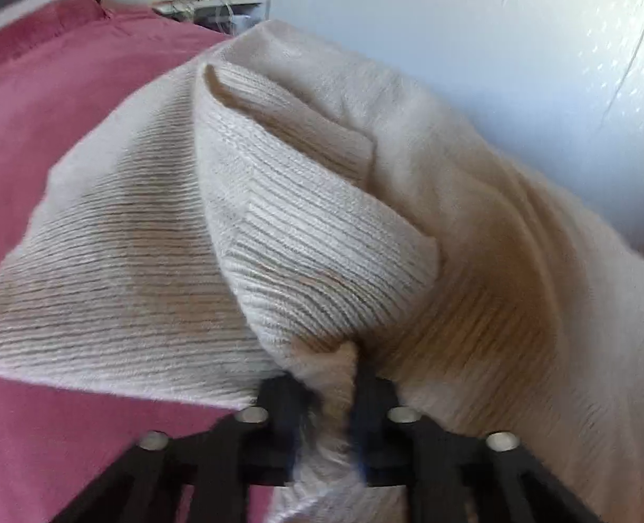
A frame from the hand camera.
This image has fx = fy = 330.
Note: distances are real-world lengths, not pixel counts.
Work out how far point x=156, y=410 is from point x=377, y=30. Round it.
117 cm
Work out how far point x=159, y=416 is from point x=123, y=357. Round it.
5 cm
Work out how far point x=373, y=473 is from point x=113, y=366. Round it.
9 cm
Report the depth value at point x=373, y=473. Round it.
6 cm
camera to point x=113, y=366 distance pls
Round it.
9 cm
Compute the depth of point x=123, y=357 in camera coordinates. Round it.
9 cm
